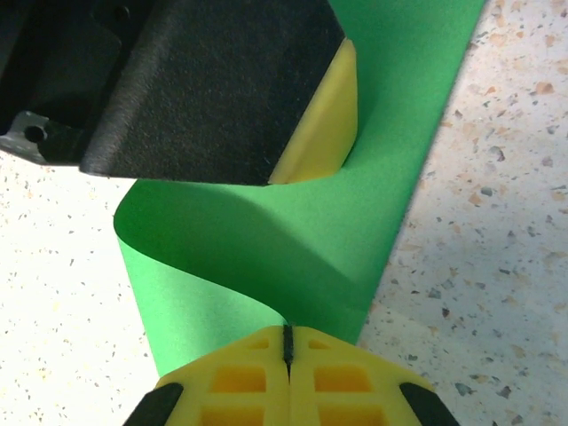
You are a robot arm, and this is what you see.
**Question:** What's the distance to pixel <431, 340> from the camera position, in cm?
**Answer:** Looks like 9.9 centimeters.

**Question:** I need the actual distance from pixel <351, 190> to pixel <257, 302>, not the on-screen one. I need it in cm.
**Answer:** approx 4.7 centimeters

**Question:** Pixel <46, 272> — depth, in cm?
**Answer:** About 17.3 centimeters from the camera.

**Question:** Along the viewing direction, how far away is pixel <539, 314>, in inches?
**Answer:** It's about 3.5 inches away.

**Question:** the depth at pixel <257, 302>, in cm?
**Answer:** Close to 11.2 centimeters.

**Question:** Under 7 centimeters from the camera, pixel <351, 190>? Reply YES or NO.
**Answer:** NO

